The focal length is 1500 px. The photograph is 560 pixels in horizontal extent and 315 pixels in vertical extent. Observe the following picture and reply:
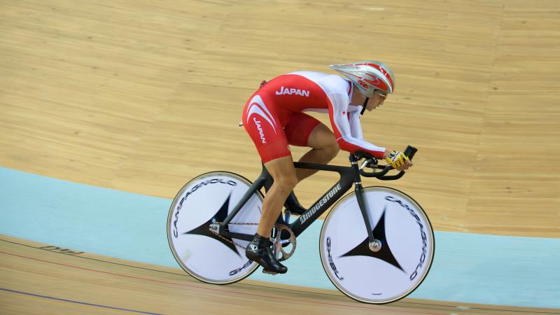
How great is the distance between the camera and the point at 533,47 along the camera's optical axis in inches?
456

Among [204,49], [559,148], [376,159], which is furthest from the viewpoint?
[204,49]

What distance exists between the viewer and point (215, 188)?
7.10m

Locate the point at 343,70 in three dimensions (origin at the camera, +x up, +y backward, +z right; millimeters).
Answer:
(372, -6398, 270)

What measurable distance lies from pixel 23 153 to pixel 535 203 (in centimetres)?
361

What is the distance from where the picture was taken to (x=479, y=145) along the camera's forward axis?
9797 mm

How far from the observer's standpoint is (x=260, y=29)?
12.6 m

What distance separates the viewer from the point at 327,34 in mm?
12305

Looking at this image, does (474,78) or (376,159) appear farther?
(474,78)

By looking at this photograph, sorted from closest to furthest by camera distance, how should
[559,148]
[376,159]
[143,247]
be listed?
[376,159] < [143,247] < [559,148]

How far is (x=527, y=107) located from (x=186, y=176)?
8.18 ft

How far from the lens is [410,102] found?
10672 mm

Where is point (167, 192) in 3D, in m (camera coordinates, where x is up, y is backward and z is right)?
(-0.22, -9.37, -0.70)

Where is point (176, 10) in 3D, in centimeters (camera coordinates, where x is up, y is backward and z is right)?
(131, -1336, -92)

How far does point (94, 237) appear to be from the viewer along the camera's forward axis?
331 inches

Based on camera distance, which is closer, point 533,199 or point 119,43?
point 533,199

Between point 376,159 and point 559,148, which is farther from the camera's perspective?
point 559,148

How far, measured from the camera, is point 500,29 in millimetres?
11992

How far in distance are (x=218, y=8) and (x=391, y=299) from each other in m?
7.06

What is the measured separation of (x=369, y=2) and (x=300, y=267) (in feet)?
18.6

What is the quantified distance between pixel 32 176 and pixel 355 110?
3837 mm

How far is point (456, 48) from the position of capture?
11.7 meters

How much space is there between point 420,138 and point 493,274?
2.57 m
